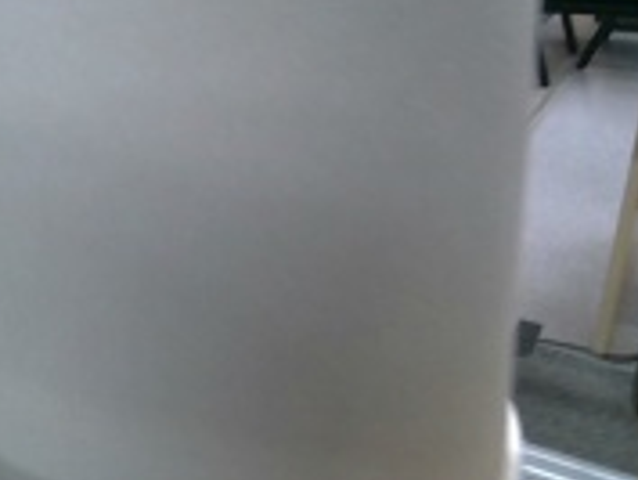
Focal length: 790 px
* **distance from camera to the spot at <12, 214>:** 7 cm
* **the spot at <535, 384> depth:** 166 cm
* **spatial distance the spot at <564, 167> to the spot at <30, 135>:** 266 cm
